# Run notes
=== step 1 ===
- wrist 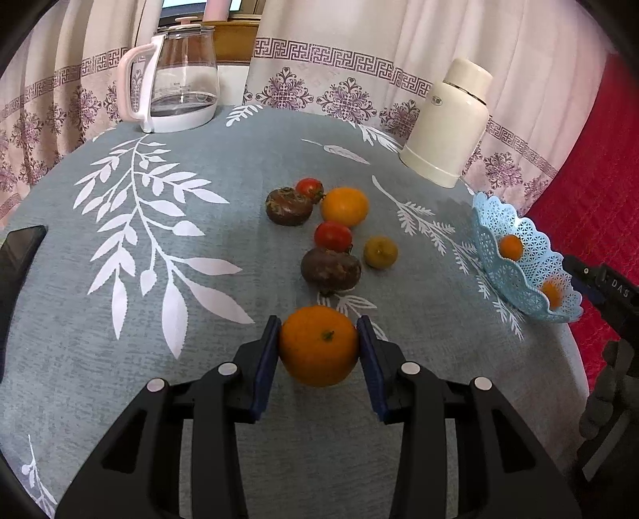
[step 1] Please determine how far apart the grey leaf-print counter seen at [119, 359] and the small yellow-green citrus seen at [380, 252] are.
7.8 inches
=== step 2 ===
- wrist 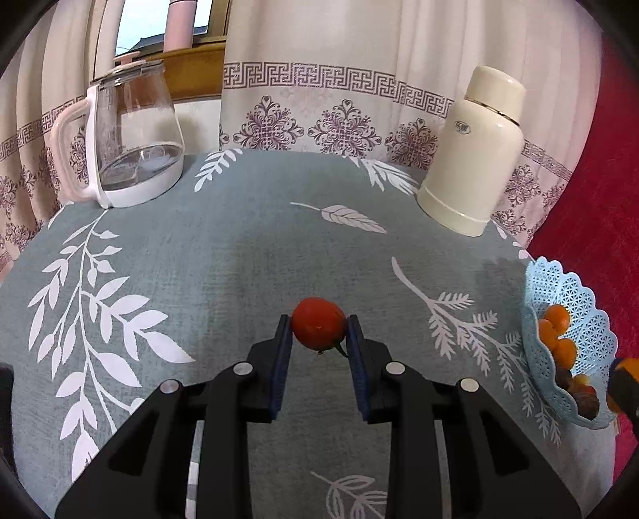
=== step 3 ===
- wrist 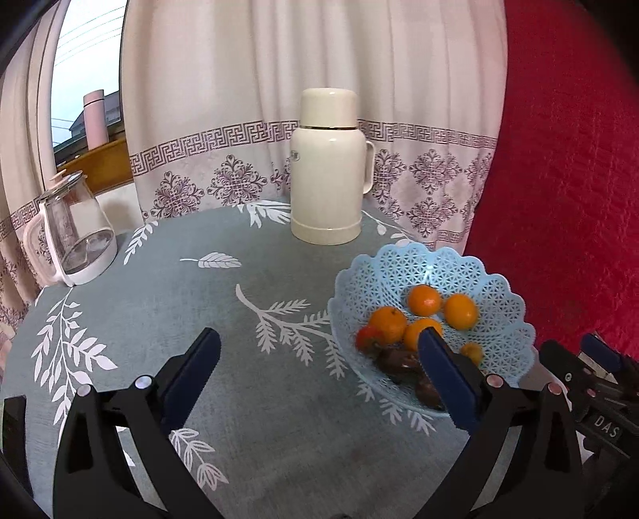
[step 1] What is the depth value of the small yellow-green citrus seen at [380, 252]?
7.5 inches
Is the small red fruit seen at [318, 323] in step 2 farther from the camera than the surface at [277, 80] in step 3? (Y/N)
N
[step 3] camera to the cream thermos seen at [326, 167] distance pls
13.2 inches
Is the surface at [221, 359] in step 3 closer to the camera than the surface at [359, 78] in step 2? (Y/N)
Y
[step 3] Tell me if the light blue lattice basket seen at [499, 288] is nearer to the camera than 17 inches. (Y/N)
Y
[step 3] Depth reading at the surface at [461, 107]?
23.8 inches
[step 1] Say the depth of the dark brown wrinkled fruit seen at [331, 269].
6.0 inches
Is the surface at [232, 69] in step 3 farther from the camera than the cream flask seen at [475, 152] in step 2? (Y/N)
Y
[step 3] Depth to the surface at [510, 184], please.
29.5 inches
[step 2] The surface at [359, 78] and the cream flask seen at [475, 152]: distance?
10.6 inches
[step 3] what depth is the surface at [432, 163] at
26.1 inches
